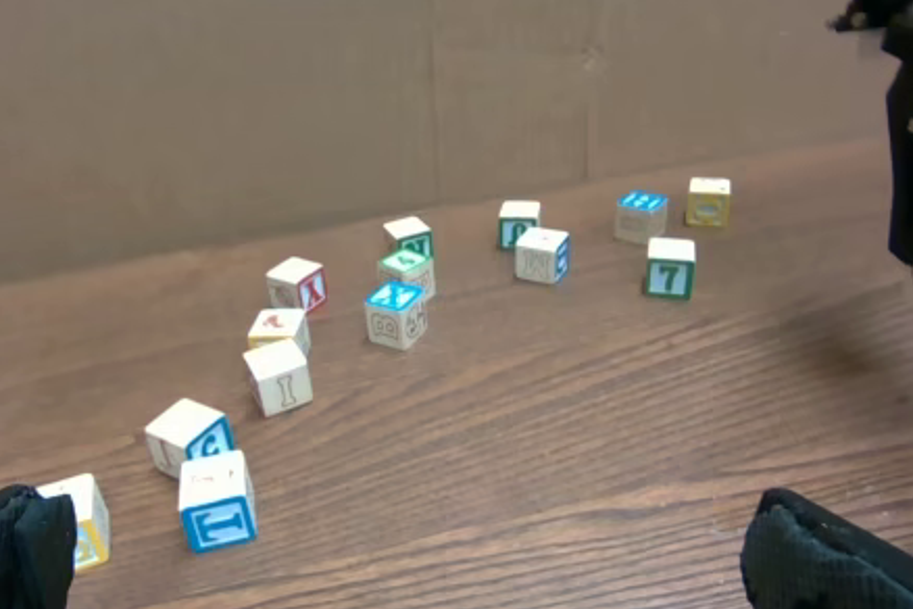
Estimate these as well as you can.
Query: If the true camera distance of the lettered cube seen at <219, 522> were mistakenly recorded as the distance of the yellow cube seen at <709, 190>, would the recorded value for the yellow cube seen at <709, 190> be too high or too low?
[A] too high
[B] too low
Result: [B] too low
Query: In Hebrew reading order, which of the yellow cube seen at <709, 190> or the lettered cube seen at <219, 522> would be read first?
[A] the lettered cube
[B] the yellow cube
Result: [B] the yellow cube
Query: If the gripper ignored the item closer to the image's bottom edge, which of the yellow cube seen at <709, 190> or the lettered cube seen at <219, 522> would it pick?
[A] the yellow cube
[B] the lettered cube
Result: [A] the yellow cube
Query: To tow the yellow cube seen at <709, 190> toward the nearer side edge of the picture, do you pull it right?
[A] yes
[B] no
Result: [A] yes
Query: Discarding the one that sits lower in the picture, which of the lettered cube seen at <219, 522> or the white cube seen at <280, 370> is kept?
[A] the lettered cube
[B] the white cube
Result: [B] the white cube
